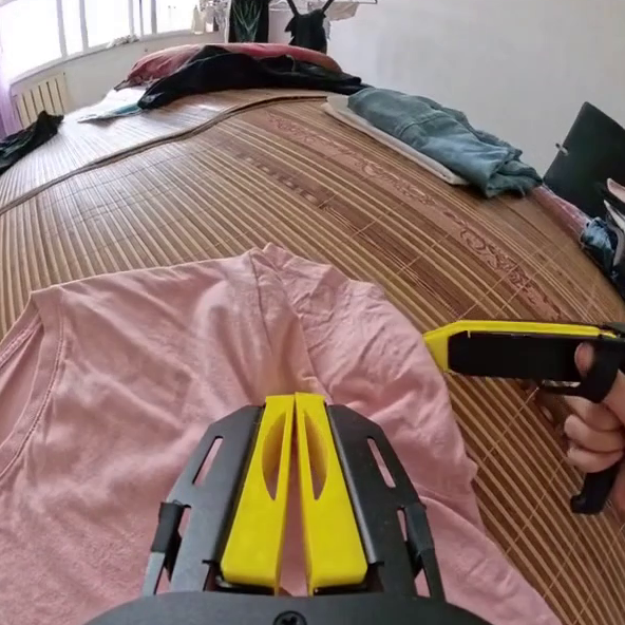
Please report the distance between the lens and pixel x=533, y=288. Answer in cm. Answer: The camera is 32.4 cm from pixel x=533, y=288.
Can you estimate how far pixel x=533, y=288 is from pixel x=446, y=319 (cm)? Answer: The distance is about 17.5 cm.
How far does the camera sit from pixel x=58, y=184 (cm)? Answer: Around 37.6 cm.
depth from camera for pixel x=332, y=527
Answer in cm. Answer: Around 6.1 cm.
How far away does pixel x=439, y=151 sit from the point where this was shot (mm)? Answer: Its depth is about 488 mm.
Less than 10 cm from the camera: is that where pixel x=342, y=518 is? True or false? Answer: true
